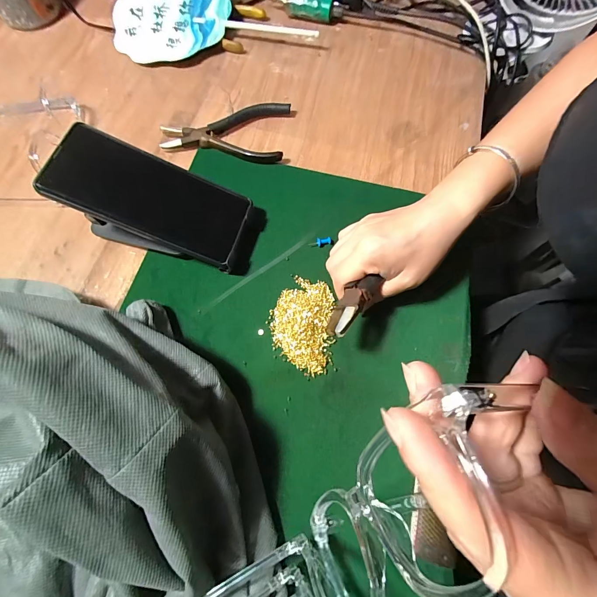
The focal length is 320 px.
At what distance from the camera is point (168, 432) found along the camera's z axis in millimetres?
176

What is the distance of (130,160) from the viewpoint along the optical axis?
0.283 metres

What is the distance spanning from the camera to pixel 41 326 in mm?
188

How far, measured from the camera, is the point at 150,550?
173 mm

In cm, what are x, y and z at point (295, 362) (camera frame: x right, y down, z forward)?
(-0.3, 5.6, 27.9)

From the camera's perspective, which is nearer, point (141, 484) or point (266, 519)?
point (141, 484)

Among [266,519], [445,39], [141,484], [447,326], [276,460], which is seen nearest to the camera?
[141,484]

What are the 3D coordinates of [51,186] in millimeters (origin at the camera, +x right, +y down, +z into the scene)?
(-201, -91, 261)

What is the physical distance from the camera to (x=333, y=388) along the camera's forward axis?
27.1 cm

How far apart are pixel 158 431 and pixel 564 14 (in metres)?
0.633

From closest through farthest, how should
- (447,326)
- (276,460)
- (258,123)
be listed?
(276,460), (447,326), (258,123)

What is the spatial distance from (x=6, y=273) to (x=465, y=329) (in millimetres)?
441

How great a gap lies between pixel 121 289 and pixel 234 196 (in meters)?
0.140

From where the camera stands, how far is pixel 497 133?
266 millimetres

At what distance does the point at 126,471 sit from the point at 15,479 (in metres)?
0.049

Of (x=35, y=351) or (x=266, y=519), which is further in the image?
(x=266, y=519)

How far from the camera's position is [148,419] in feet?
0.572

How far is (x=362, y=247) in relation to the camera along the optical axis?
251mm

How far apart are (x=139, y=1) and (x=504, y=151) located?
0.505 metres

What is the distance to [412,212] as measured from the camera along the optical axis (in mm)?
256

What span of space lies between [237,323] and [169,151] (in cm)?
22.0

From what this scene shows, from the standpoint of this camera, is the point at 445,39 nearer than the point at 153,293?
No

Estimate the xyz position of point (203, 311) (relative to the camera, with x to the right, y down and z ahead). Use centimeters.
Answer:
(-8.7, 1.2, 29.6)
